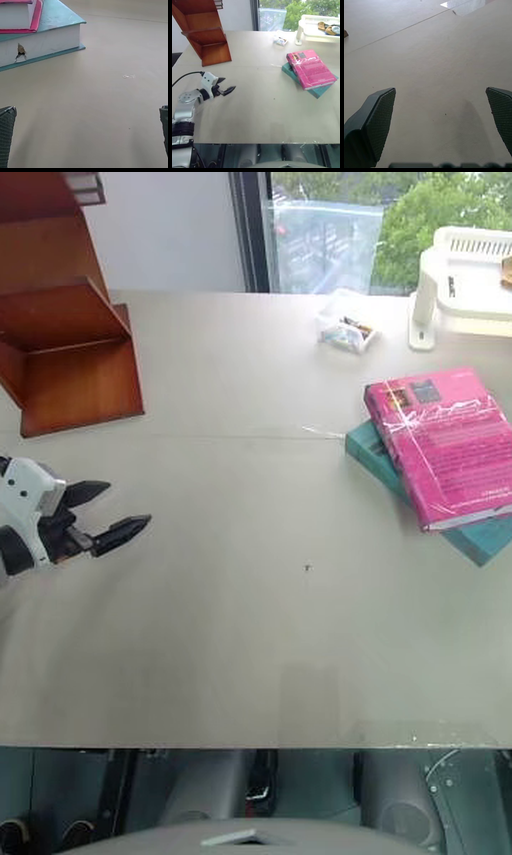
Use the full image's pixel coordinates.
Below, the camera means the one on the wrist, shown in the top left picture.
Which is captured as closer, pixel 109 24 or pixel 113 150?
pixel 113 150

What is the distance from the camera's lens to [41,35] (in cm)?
21.4

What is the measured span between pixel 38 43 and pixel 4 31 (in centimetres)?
3.6

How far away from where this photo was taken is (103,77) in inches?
8.49

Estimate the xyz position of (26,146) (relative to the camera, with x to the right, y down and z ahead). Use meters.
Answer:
(-0.041, 0.044, 0.143)

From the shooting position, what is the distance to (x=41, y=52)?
0.229 metres

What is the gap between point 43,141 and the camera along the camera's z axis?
0.484ft

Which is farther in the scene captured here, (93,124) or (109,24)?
(109,24)

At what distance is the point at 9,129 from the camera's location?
0.091 m

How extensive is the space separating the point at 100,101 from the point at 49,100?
4.5cm

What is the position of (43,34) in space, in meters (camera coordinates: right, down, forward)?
(-0.042, -0.052, 0.214)

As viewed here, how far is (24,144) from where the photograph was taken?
0.474 ft

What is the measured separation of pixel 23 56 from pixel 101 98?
0.097 m

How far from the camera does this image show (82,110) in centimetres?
17.3

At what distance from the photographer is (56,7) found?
25.5 centimetres

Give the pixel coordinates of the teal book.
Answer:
(3,50)

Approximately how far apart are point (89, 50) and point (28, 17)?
0.280ft

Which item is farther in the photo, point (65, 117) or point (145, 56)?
point (145, 56)
